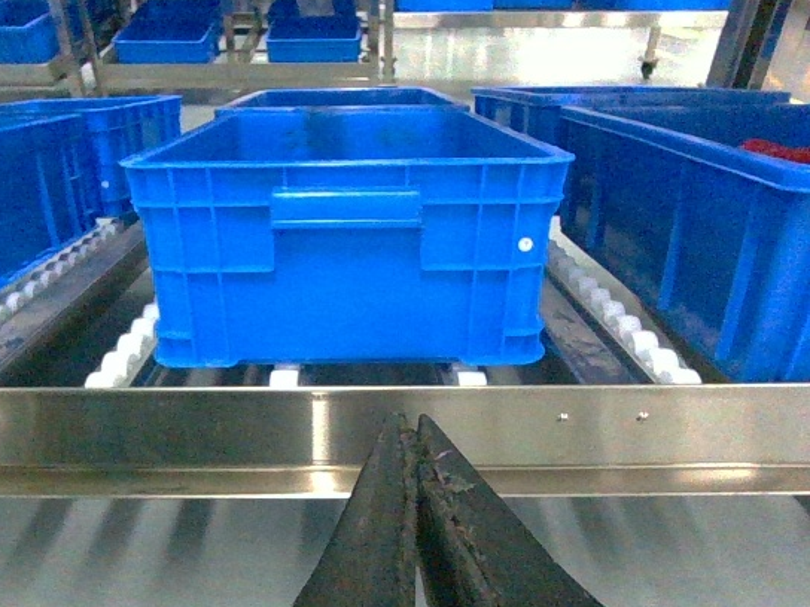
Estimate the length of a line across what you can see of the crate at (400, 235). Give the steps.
Actual span ≈ 28.8 cm
Endpoints: (148, 238), (547, 234)
Apparent span = sqrt((547 - 148)^2 + (238 - 234)^2) = 399 px
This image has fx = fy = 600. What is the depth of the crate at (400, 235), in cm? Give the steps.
Distance = focal length * actual span / apparent span = 600 * 28.8 / 399 = 43.3 cm
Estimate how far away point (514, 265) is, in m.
0.43
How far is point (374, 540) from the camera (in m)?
0.07
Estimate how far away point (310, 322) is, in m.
0.44
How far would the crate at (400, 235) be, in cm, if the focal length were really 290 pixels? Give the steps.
Distance = focal length * actual span / apparent span = 290 * 28.8 / 399 = 20.9 cm
